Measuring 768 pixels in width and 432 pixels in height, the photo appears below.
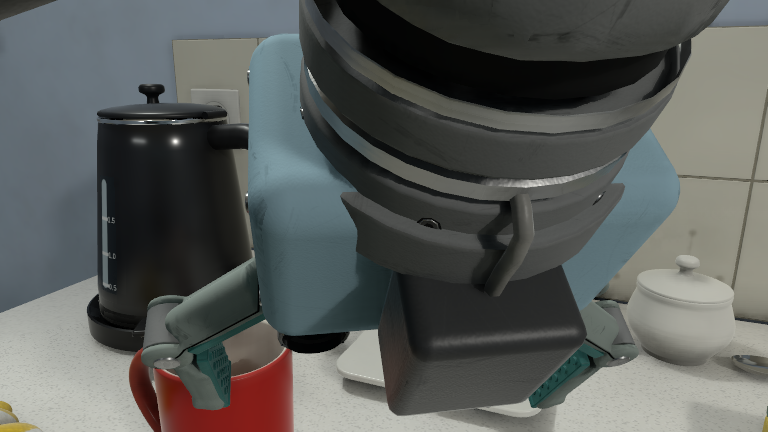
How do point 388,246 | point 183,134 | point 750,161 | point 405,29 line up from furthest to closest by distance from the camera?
point 750,161
point 183,134
point 388,246
point 405,29

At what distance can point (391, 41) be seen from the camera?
71 mm

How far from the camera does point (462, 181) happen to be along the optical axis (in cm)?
7.9

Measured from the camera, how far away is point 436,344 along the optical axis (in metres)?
0.087

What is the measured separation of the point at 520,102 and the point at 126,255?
49.3cm

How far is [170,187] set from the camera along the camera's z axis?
48.5 centimetres

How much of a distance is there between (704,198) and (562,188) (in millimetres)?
572

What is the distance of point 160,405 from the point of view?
0.299 m

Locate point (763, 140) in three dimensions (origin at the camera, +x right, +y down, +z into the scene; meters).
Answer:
(0.378, -0.075, 0.532)

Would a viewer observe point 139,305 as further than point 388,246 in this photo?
Yes

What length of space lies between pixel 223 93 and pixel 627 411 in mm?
626

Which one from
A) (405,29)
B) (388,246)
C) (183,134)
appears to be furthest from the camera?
(183,134)

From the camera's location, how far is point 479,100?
74 millimetres

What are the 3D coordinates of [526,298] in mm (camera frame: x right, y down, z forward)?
(25, 15, 94)

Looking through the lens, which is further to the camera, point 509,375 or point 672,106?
point 672,106

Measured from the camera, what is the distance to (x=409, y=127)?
0.239 feet

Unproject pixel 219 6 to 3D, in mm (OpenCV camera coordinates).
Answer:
(-226, -287, 732)

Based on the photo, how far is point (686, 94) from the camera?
0.547 metres

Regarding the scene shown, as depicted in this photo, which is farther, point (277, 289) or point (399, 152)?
point (277, 289)

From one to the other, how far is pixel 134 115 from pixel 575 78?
1.567 ft

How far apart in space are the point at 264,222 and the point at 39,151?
3.380 ft

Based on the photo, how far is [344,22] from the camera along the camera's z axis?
8.1 centimetres

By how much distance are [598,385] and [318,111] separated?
43.7 cm
